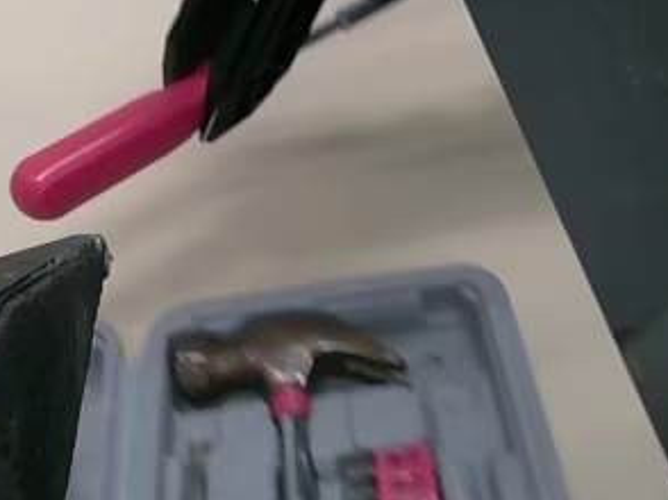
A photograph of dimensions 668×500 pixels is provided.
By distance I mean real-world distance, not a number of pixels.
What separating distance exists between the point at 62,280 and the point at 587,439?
0.723ft

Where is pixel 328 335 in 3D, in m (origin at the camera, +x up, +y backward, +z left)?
(-0.026, -0.284, 0.001)

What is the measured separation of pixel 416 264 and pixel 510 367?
71mm

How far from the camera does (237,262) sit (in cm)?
33.8

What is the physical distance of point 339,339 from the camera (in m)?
0.282

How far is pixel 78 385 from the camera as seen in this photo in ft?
0.310

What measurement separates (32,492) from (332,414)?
194 millimetres

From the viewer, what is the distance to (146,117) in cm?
29.8

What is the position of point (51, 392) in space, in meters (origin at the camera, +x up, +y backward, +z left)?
(-0.013, -0.083, 0.026)

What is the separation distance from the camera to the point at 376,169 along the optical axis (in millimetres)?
365

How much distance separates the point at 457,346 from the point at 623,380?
0.175 ft

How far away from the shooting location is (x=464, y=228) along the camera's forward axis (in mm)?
338

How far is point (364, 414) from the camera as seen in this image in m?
0.267

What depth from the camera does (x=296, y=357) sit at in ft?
0.920

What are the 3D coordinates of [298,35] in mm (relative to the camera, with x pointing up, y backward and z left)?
(74, -301, 12)

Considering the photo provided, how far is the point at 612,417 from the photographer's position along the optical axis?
0.914 ft

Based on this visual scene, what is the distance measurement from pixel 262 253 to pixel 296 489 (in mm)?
108

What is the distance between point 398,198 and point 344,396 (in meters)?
0.105
